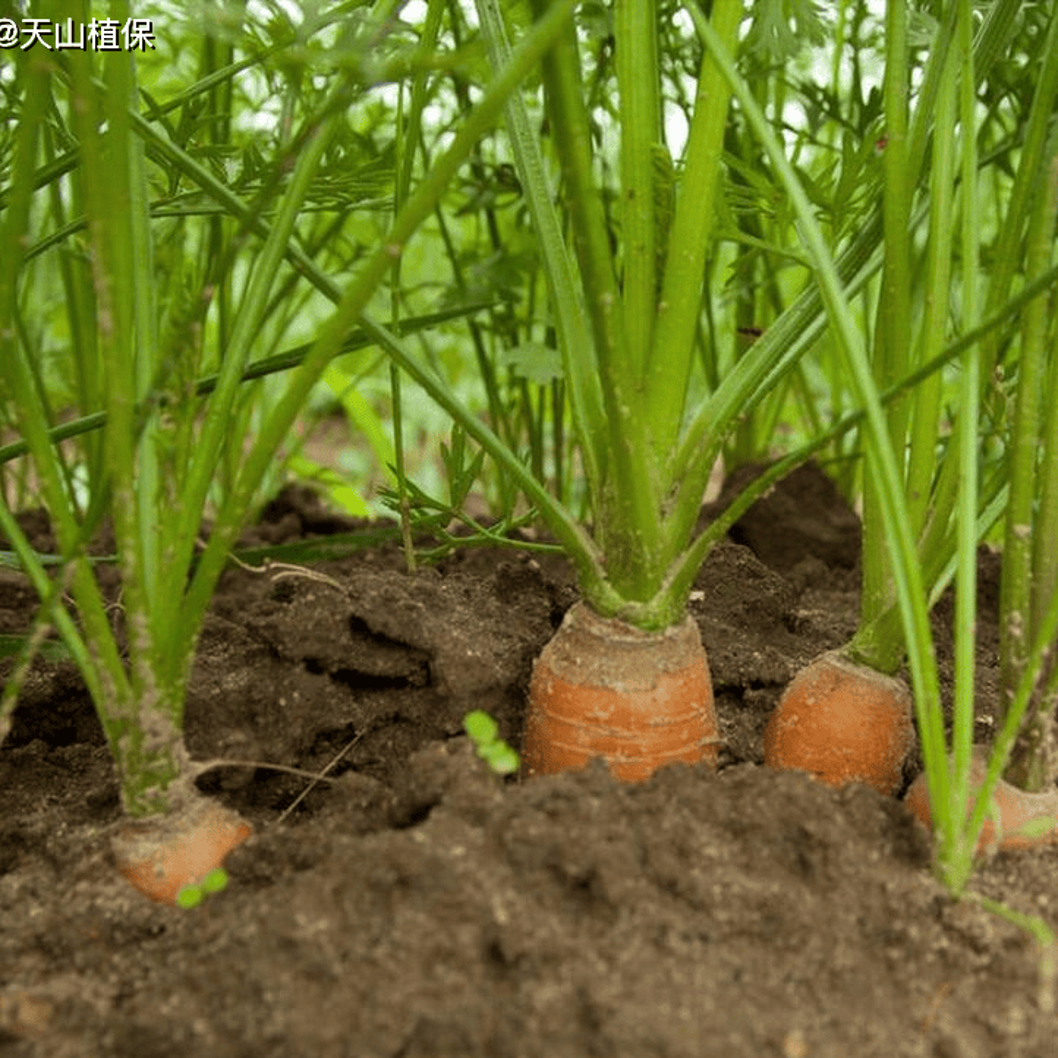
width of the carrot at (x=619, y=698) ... 4.1 cm
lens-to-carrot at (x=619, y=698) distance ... 38.9 cm
